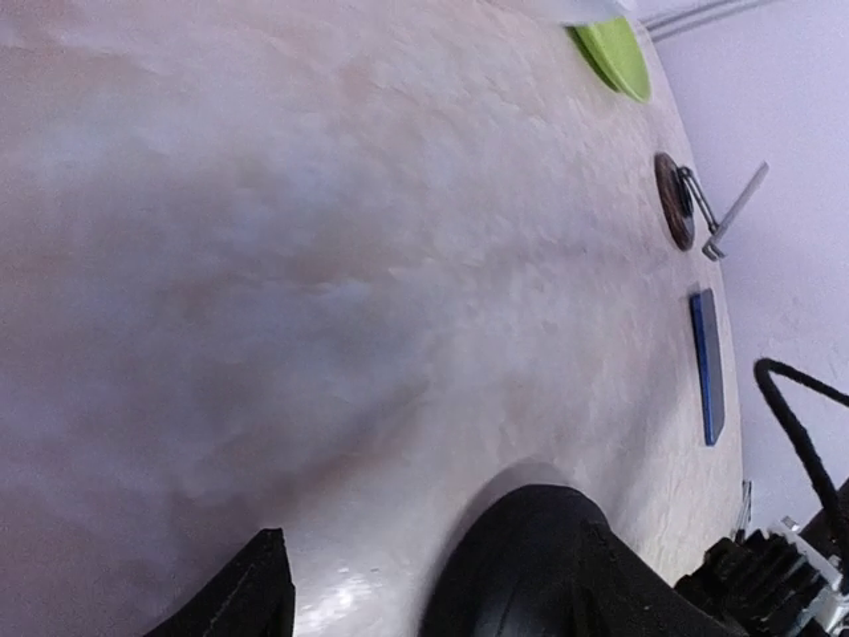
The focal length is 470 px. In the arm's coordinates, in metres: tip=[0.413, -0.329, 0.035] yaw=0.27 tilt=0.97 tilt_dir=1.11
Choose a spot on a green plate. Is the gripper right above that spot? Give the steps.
Green plate: at (617, 36)
Going straight down, the gripper lands at: (358, 530)
Error right in the image ≈ 0.241 m
Error up in the image ≈ 0.332 m
Image right, in the arm's axes = (cos(yaw), sin(yaw)) = (cos(0.27), sin(0.27)) = (0.964, 0.267)
Image up, in the arm's axes = (-sin(yaw), cos(yaw)) = (-0.267, 0.964)
Move = error right × image right + error up × image up = 0.241 × (0.964, 0.267) + 0.332 × (-0.267, 0.964) = (0.144, 0.384) m
New position = tip + move = (0.413, -0.329) + (0.144, 0.384) = (0.557, 0.055) m
Length of the move = √(0.144² + 0.384²) = 0.410 m
Lined up (within 0.02 m)? 0.410 ≥ 0.02, so no
